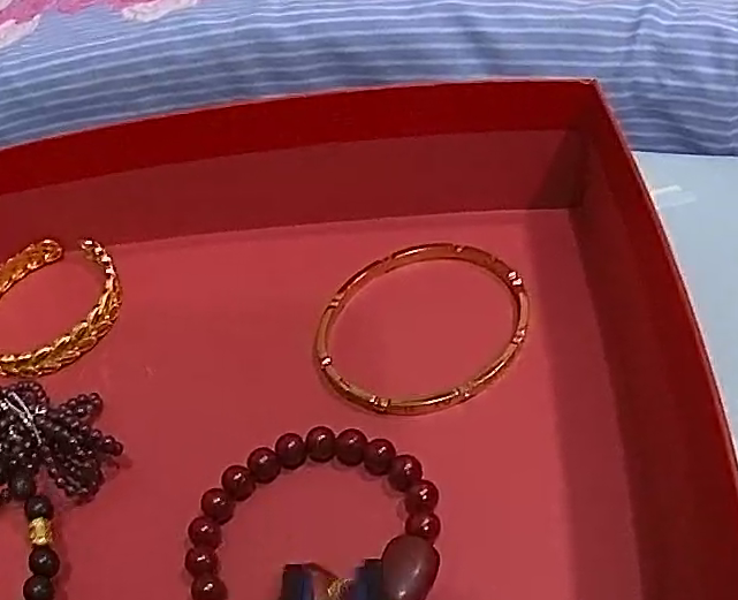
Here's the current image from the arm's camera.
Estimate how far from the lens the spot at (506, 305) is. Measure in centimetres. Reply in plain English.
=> 19.9 cm.
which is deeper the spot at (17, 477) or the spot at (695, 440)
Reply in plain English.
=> The spot at (17, 477) sits farther back.
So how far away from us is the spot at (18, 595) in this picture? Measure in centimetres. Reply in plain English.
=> That's 15.3 cm.
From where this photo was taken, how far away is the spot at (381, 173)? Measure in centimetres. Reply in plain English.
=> Maybe 21.9 cm.
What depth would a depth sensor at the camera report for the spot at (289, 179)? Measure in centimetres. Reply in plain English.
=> Somewhere near 22.1 cm.
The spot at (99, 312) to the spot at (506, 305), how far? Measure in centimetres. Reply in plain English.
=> Estimated: 12.1 cm.
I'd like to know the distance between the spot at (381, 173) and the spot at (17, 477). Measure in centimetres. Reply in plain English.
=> Roughly 13.9 cm in a straight line.
